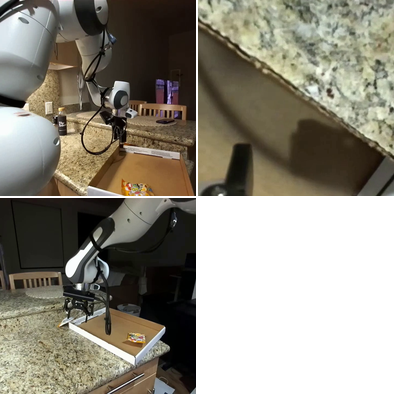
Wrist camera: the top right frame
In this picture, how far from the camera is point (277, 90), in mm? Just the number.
218

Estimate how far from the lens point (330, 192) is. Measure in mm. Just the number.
243

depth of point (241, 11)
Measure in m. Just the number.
0.202

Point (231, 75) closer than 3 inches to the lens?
no

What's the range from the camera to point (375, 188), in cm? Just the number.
24.7

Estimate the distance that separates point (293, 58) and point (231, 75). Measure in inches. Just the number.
1.5

